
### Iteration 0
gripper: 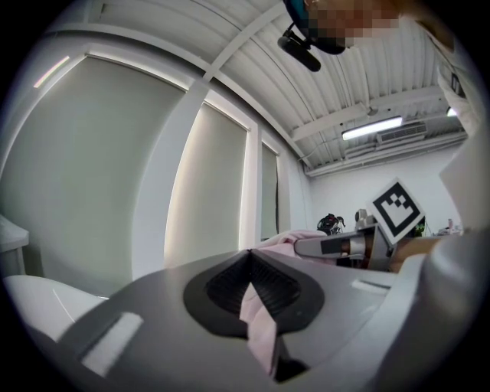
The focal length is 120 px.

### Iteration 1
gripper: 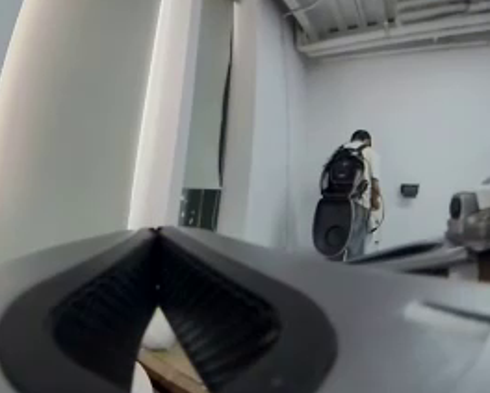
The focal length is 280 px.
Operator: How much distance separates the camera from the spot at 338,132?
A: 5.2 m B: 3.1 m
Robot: B
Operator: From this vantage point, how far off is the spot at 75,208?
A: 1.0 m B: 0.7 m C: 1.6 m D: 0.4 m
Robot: A
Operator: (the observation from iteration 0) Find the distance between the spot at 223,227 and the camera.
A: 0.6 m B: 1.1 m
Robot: B
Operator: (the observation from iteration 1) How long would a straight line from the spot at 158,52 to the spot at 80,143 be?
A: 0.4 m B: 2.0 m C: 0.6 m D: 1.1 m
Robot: C
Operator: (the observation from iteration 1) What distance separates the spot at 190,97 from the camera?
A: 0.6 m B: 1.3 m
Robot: B
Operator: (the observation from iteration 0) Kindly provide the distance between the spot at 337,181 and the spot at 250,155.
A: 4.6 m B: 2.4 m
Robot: B
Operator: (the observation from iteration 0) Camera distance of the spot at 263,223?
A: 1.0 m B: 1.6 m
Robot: B
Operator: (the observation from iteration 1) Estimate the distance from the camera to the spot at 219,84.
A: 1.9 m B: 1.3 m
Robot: A
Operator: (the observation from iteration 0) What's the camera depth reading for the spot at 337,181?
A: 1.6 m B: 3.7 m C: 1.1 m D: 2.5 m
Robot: D
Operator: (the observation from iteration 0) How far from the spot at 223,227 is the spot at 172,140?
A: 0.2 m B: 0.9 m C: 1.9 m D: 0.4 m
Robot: B
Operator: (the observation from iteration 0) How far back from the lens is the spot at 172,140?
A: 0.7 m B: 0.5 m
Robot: A
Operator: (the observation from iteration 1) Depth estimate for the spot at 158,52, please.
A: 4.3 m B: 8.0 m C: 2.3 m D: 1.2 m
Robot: D
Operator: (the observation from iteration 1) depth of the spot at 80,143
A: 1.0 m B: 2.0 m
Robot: A
